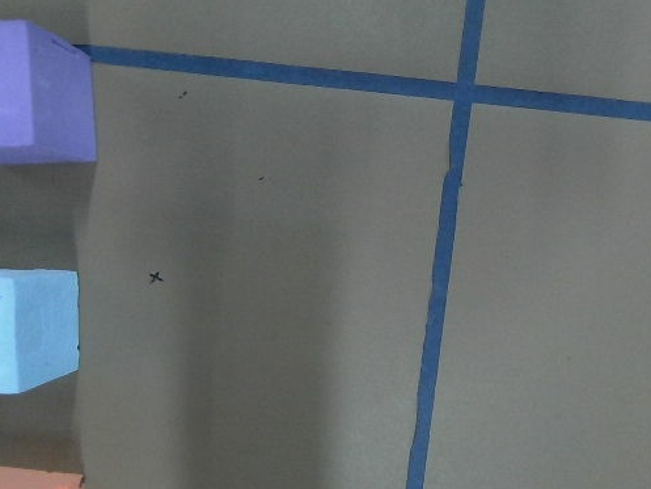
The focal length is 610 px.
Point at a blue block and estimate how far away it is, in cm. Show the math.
Pixel: (21, 313)
Opposite edges: (21, 270), (21, 391)
Apparent span = 391 − 270 = 121 px
Physical span ≈ 6.2 cm
Depth = focal length × physical span / apparent span = 610 × 6.2 / 121 = 31.3 cm
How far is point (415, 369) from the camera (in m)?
0.354
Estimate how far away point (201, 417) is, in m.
0.361
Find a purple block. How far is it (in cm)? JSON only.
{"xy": [30, 114], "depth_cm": 29.0}
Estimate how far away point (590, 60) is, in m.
0.337
